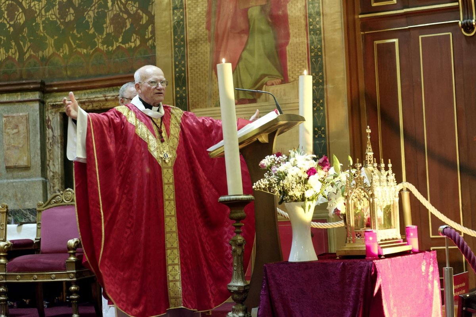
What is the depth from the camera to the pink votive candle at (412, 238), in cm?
291.6
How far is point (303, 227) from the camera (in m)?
2.73
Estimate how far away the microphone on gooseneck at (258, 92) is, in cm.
307.8
